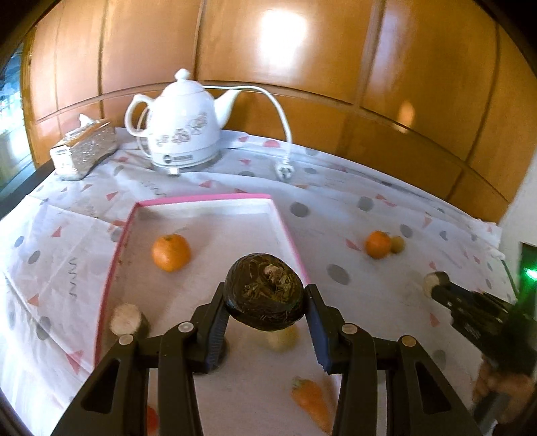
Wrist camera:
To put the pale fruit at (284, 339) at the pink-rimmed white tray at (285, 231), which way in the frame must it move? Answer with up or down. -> up
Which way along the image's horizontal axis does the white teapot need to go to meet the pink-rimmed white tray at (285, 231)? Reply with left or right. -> right
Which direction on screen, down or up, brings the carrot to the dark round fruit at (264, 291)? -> up
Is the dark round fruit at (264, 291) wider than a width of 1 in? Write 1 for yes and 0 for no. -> 1
